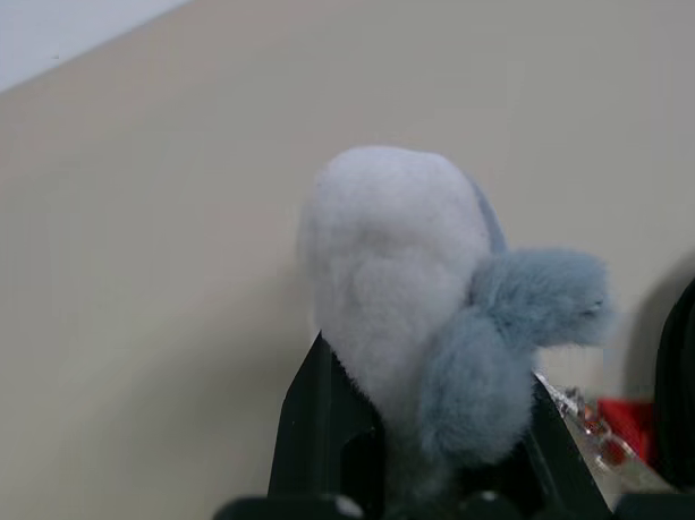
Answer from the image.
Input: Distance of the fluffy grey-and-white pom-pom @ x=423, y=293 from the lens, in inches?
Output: Close to 2.6in.
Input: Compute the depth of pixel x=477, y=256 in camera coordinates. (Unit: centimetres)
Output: Roughly 7.3cm.
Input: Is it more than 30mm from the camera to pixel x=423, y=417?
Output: yes
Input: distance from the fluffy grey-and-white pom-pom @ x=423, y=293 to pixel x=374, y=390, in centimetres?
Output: It's about 1.6cm.
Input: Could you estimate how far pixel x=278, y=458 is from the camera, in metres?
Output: About 0.060m.
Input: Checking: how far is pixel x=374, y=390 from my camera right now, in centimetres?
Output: About 6.6cm.
